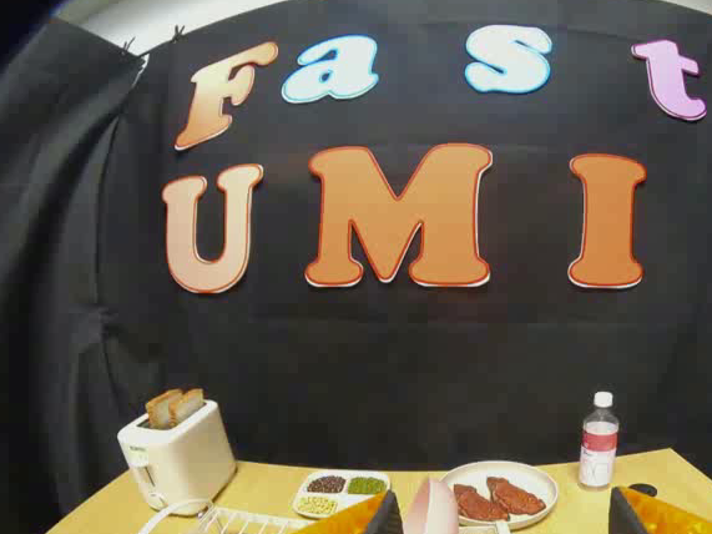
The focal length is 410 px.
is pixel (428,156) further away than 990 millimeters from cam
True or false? false
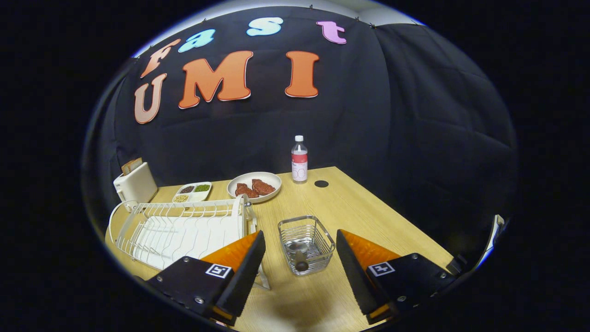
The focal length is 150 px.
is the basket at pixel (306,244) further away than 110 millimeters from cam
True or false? true
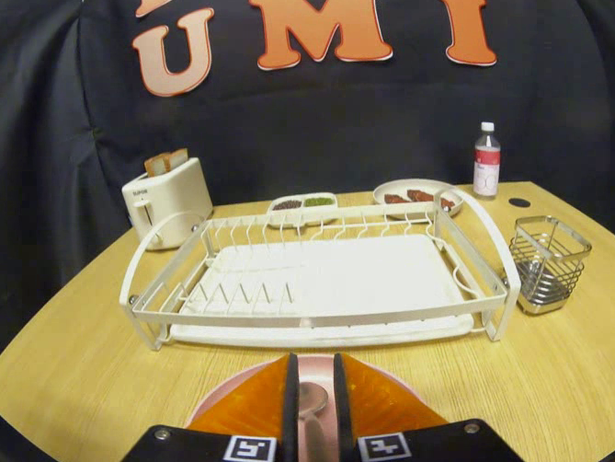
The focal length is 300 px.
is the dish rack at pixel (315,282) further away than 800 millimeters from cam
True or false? false
